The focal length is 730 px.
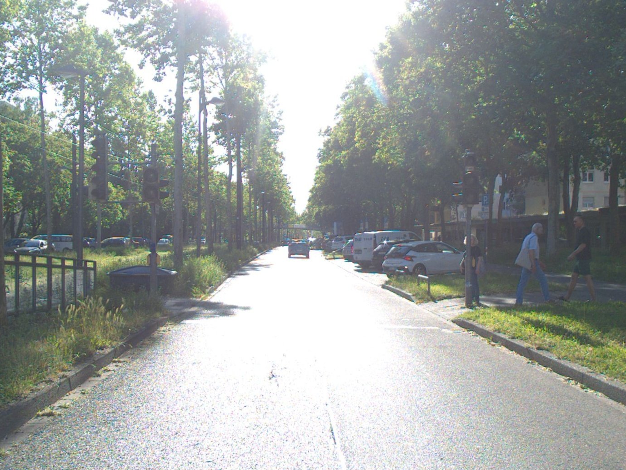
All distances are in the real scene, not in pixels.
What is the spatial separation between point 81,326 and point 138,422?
14.0ft

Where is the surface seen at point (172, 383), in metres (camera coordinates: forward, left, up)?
(7.84, 1.50, -1.51)

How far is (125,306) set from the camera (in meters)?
13.6

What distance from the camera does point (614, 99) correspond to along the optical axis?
2833 cm

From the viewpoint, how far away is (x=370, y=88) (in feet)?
164

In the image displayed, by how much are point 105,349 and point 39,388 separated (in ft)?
7.76

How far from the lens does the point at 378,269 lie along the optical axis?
35.3 m

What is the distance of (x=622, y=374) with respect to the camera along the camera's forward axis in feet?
25.6

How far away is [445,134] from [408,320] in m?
27.2

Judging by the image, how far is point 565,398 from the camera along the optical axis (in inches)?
287

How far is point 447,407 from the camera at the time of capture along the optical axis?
6.79 meters

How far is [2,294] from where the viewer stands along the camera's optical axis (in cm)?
786

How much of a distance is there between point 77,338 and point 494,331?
22.0ft

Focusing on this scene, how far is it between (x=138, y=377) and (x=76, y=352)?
2.60ft

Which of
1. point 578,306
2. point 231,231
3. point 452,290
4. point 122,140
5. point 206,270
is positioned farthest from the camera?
point 122,140

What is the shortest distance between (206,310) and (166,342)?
15.6ft

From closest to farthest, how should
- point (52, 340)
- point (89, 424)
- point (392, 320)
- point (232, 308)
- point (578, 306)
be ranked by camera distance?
point (89, 424) → point (52, 340) → point (578, 306) → point (392, 320) → point (232, 308)

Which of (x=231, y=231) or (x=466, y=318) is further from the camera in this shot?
(x=231, y=231)

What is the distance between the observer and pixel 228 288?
22.0 metres

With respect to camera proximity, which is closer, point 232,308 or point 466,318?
point 466,318

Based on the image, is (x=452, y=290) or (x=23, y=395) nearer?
(x=23, y=395)

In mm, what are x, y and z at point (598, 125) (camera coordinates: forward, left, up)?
(34603, -13461, 4921)

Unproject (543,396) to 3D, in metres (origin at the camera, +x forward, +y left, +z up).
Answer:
(7.45, -2.35, -1.56)
